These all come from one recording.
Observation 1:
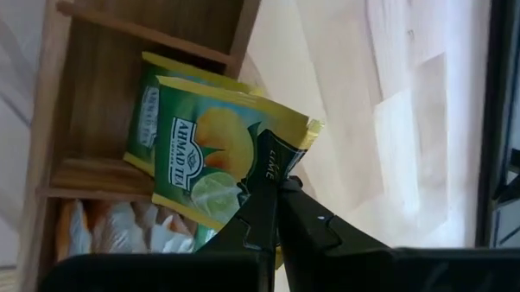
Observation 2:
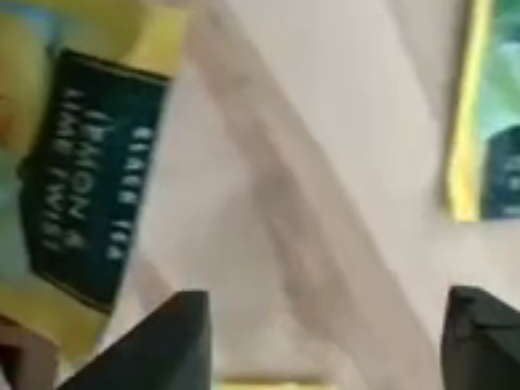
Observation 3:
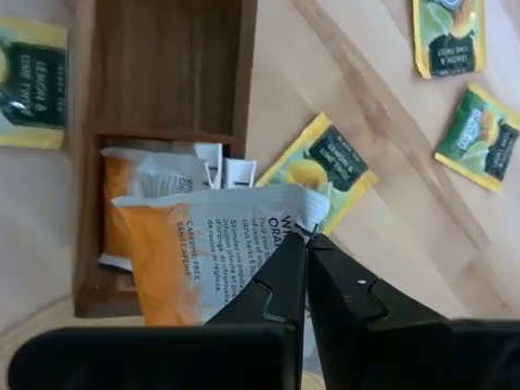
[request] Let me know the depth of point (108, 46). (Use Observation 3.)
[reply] 7.8 in
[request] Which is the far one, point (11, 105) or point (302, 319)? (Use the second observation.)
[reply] point (302, 319)
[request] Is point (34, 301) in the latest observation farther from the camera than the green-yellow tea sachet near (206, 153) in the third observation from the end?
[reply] yep
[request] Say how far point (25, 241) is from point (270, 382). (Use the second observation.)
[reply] 4.3 in
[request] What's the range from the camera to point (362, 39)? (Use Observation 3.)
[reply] 9.4 in
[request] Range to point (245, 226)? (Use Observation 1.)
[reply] 2.7 in
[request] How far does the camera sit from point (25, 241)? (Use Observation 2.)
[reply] 6.5 in
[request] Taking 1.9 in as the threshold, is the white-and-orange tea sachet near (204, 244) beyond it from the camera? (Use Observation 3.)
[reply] yep
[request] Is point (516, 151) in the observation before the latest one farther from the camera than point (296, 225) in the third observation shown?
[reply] yep
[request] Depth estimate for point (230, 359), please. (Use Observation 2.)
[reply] 9.6 in
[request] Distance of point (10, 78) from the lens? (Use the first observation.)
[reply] 5.5 in
